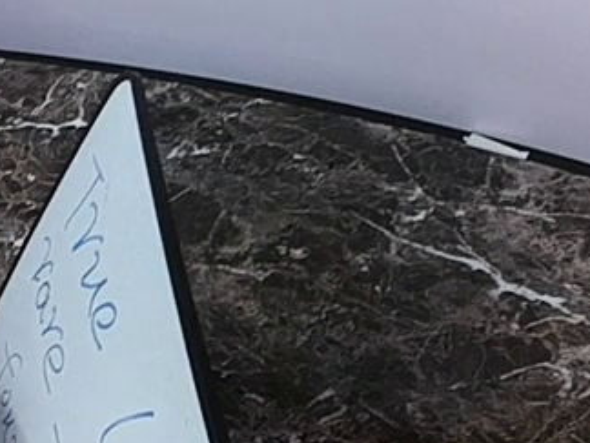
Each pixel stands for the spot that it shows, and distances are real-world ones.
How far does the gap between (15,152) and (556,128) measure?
0.562 meters

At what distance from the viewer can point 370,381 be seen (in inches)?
17.47

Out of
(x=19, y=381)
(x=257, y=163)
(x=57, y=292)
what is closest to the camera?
(x=57, y=292)

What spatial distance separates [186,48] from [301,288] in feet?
1.076

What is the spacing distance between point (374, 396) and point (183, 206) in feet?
0.810

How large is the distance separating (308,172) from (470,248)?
164 millimetres

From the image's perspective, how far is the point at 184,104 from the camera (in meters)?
0.652

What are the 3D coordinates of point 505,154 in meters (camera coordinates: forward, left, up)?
(0.568, -0.199, 0.065)

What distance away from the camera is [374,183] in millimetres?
559

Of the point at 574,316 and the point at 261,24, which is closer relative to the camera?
the point at 574,316

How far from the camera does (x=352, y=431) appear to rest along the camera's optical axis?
42.1 cm

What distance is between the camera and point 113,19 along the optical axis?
68.0 centimetres

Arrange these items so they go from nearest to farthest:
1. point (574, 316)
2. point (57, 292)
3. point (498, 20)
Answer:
point (57, 292)
point (574, 316)
point (498, 20)

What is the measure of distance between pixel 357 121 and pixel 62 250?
0.354 meters

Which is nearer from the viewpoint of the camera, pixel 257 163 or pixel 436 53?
pixel 436 53

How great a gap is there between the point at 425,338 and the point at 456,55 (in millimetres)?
259

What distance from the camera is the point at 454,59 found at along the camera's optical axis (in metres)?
0.549

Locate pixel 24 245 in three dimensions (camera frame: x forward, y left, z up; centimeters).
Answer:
(40.4, 18.7, -1.5)

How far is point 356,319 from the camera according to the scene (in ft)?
1.564

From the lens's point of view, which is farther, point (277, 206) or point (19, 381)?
point (277, 206)

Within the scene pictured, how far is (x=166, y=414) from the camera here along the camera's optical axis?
0.713 ft

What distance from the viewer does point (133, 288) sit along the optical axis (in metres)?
0.259

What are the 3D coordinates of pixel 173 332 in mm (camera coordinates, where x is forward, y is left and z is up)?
(226, 45, -41)
